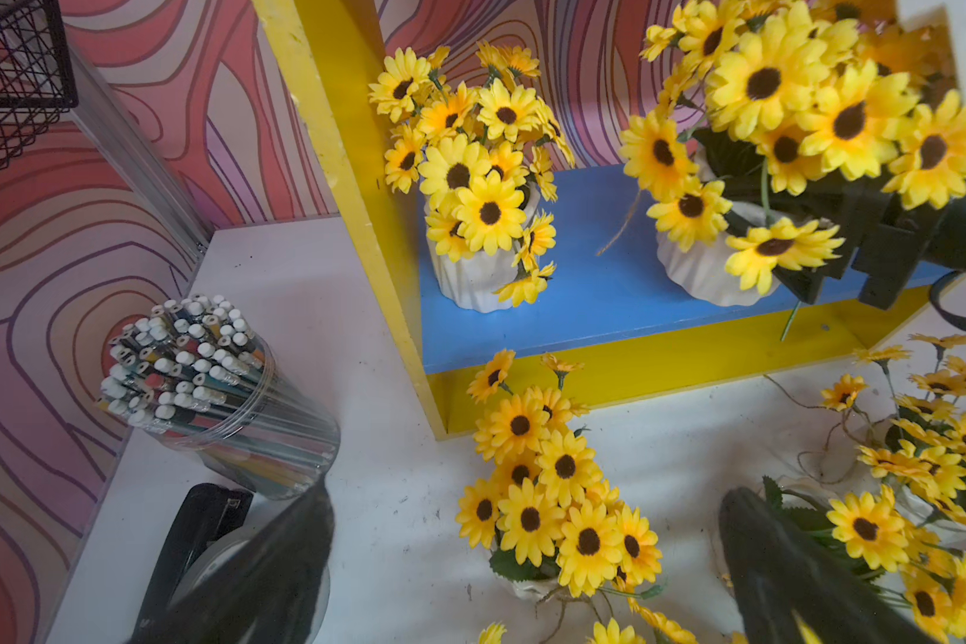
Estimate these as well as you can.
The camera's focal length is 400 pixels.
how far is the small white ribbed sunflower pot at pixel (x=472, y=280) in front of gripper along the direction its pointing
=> Around 20.0 centimeters.
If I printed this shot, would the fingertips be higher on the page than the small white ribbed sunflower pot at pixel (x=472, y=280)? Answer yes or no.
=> No.
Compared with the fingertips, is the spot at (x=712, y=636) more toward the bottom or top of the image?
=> Bottom.
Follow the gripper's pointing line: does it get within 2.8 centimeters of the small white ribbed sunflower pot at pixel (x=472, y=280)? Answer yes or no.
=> No.
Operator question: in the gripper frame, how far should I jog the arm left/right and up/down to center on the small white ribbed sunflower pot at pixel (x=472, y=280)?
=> Left: 3.8 centimeters, down: 4.1 centimeters.
